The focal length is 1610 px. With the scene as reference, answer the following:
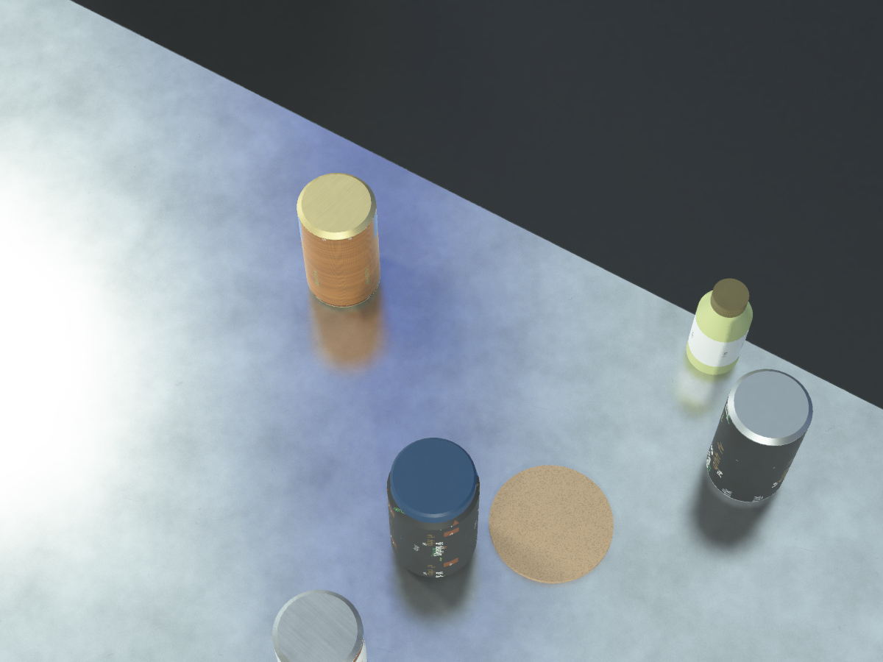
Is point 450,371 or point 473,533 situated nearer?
point 473,533

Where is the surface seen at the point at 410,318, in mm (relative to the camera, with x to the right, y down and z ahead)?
(-28, -11, 1423)

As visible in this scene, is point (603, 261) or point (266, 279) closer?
point (266, 279)

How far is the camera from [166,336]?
141.4cm

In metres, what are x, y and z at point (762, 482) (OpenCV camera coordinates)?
(0.259, 0.122, 1.299)

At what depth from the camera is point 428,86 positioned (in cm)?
252.6

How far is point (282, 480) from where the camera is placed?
1349 mm

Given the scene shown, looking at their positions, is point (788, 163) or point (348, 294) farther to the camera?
point (788, 163)

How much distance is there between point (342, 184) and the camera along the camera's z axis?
1345mm

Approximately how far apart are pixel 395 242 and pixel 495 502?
27.0 centimetres

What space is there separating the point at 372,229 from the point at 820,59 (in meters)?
1.42

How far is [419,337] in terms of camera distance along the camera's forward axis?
4.640 feet

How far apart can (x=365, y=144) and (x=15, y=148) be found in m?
1.01

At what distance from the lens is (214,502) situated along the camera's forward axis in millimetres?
1340

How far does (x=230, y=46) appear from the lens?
100.91 inches

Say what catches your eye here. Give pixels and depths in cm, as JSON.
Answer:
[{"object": "can", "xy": [759, 435], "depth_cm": 123.5}, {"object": "coaster", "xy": [551, 524], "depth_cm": 132.6}]

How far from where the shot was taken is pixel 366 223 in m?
1.33

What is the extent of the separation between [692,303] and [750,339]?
0.325ft
